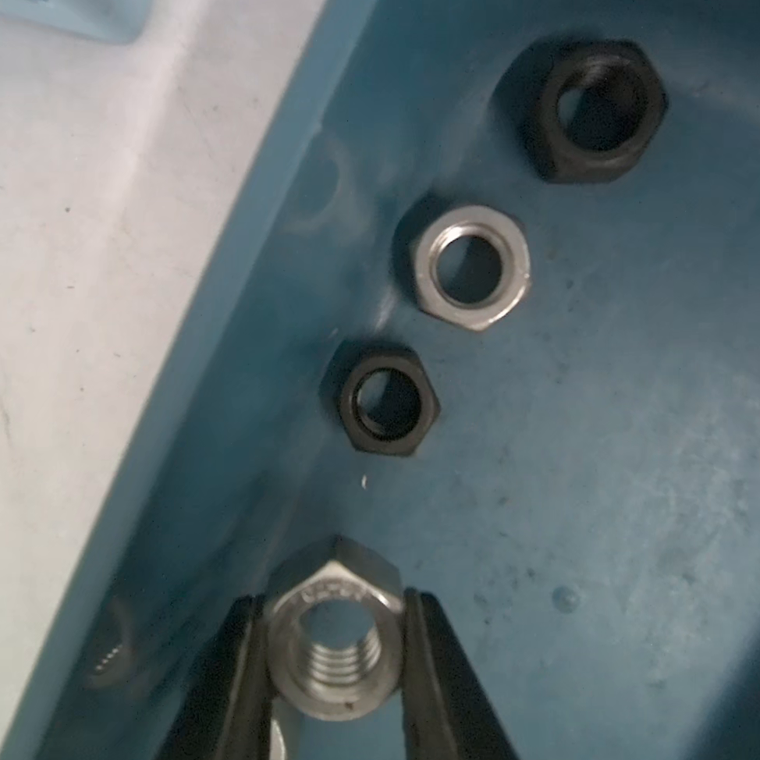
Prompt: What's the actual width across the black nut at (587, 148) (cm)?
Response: 2.2 centimetres

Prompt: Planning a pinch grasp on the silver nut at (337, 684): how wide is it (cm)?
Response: 2.1 centimetres

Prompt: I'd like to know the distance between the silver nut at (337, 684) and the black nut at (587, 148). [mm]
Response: 105 millimetres

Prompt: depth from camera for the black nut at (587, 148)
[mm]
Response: 108 millimetres

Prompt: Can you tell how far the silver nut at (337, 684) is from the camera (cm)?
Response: 8.4 centimetres

